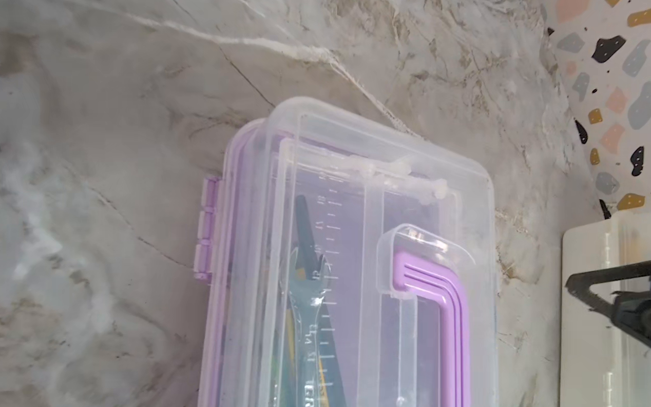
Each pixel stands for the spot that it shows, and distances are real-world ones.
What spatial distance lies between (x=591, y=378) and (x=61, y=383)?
48.0 centimetres

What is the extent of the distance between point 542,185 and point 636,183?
0.21 meters

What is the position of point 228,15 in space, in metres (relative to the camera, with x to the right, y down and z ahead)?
(-0.068, -0.128, 0.289)

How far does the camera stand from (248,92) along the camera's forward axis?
282 millimetres

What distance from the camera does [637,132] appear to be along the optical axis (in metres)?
0.48

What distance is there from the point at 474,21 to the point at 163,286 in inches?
16.94

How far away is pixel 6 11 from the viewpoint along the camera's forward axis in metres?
0.23

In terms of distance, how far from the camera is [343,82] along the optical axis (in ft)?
1.05

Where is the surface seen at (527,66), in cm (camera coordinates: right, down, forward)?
(28.3, -17.7, 46.6)

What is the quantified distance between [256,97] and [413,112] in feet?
0.51

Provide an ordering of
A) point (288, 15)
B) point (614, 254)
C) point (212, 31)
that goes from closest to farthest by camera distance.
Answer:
1. point (212, 31)
2. point (288, 15)
3. point (614, 254)

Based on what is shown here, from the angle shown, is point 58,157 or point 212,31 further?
point 212,31

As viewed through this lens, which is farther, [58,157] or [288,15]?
[288,15]

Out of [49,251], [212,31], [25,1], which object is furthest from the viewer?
[212,31]

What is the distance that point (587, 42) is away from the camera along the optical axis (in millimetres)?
507

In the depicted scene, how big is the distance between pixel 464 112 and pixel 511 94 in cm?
10.4

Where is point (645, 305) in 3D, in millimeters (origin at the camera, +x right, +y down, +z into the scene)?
(170, 50, 154)

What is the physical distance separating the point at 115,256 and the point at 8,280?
0.05 meters

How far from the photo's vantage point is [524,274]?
15.02 inches

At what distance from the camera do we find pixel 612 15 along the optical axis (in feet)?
1.56

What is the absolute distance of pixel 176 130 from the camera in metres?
0.26

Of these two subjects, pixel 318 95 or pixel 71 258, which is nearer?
pixel 71 258

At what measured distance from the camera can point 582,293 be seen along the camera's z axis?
0.23 m
